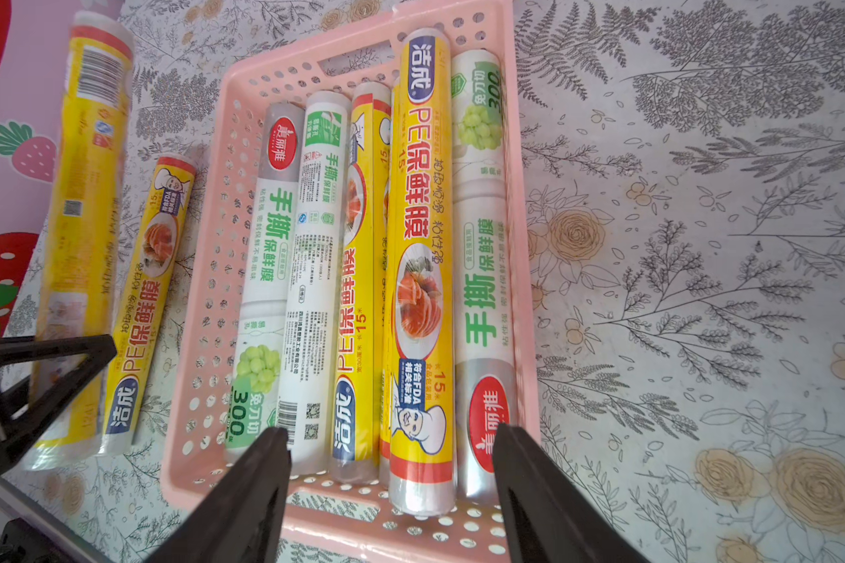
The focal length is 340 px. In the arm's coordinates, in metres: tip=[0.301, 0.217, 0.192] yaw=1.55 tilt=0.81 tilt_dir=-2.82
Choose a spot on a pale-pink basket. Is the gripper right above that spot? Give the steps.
Pale-pink basket: pixel (471, 13)
Spot straight below the gripper: (454, 407)
Offset right in the image: about 0.029 m
Offset up in the image: about 0.255 m
Image right, in the arm's axes = (cos(yaw), sin(yaw)) = (cos(1.55), sin(1.55)) = (0.021, 1.000)
Image up, in the arm's axes = (-sin(yaw), cos(yaw)) = (-1.000, 0.021)
Move = offset right * image right + offset up * image up = 0.029 * (0.021, 1.000) + 0.255 * (-1.000, 0.021) = (-0.254, 0.034) m
Goal = tip + move = (0.301, 0.217) + (-0.254, 0.034) = (0.047, 0.251) m
Distance to move = sqrt((-0.254)^2 + 0.034^2) = 0.256 m
Lined up (within 0.02 m)? 0.256 >= 0.02, so no
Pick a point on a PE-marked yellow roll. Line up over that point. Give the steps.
PE-marked yellow roll: pixel (167, 203)
Spot straight below the gripper: (454, 407)
Offset right in the image: about -0.323 m
Offset up in the image: about 0.187 m
Image right, in the arm's axes = (cos(yaw), sin(yaw)) = (cos(1.55), sin(1.55)) = (0.021, 1.000)
Image up, in the arm's axes = (-sin(yaw), cos(yaw)) = (-1.000, 0.021)
Move = offset right * image right + offset up * image up = -0.323 * (0.021, 1.000) + 0.187 * (-1.000, 0.021) = (-0.194, -0.319) m
Goal = tip + move = (0.301, 0.217) + (-0.194, -0.319) = (0.107, -0.102) m
Distance to move = sqrt((-0.194)^2 + (-0.319)^2) = 0.373 m
Lined up before the move (within 0.02 m)? 0.373 >= 0.02, so no
